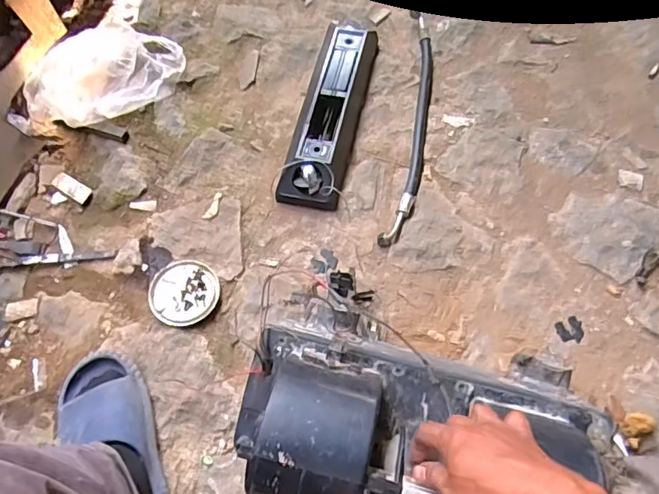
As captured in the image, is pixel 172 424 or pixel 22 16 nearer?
pixel 172 424

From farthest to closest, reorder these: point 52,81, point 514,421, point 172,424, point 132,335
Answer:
point 52,81, point 132,335, point 172,424, point 514,421

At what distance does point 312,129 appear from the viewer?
0.928 m

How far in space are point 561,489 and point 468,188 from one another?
617 millimetres

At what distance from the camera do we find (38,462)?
1.642ft

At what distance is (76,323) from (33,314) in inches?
2.93

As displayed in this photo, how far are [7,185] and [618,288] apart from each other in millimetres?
994

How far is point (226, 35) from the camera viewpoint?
3.459 feet

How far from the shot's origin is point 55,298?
2.770 ft

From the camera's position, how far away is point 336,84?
3.052 feet

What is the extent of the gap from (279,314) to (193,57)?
1.793ft

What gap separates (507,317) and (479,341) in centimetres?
6.1

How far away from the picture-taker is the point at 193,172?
92.7 centimetres

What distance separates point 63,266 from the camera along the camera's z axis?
86.8 centimetres

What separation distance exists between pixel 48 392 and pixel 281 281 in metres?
0.372

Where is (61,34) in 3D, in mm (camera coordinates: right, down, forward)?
(-491, -391, 992)

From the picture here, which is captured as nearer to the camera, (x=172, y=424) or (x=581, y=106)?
(x=172, y=424)

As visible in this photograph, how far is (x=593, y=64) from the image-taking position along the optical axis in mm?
1015

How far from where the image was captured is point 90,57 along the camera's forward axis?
93.8cm

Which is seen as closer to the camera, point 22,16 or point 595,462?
point 595,462

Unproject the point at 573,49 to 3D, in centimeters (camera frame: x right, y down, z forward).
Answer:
(46.7, -37.8, 103.3)

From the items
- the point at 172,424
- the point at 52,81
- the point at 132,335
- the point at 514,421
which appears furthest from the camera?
the point at 52,81

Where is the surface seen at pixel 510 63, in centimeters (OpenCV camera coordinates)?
(34.3, -34.7, 102.3)
